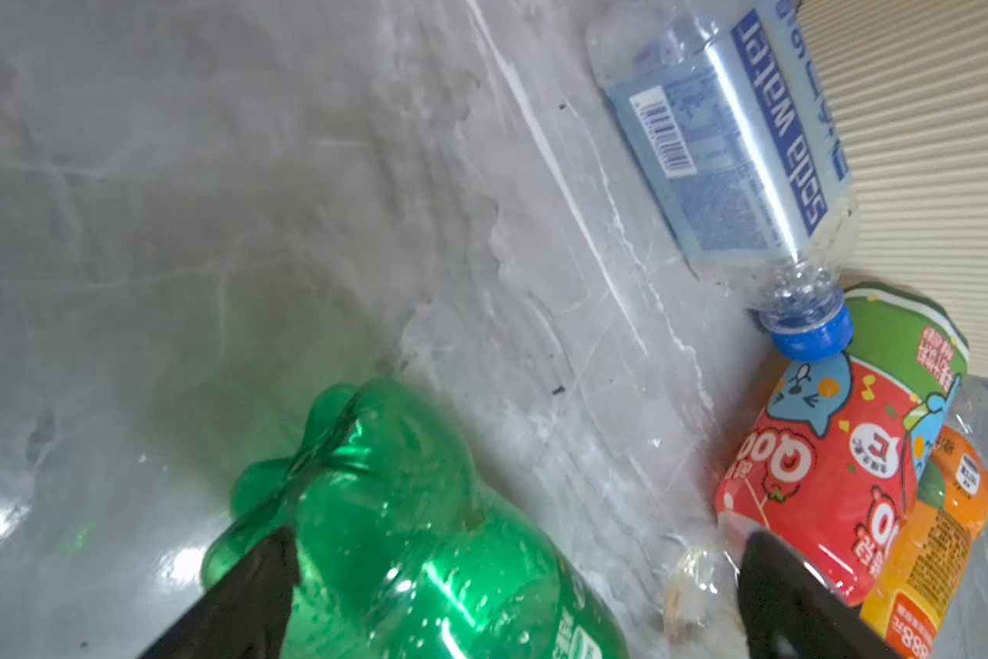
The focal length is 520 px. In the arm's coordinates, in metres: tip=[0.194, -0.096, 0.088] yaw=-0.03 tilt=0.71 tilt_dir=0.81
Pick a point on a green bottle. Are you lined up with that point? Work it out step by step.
Green bottle: pixel (418, 577)
Spot straight below the gripper: (441, 510)
Gap right in the image ≈ -0.007 m
Gap up in the image ≈ -0.012 m
Image right, in the arm's axes = (cos(yaw), sin(yaw)) = (cos(-0.03), sin(-0.03)) = (1.000, -0.030)
Image up, in the arm's axes = (-sin(yaw), cos(yaw)) = (0.030, 1.000)
Move = gap right × image right + gap up × image up = -0.007 × (1.000, -0.030) + (-0.012) × (0.030, 1.000) = (-0.007, -0.012) m
New position = tip + move = (0.194, -0.096) + (-0.007, -0.012) = (0.187, -0.108) m
Length of the move = √((-0.007)² + (-0.012)²) = 0.014 m
Lined up (within 0.02 m)? 0.014 < 0.02, so yes
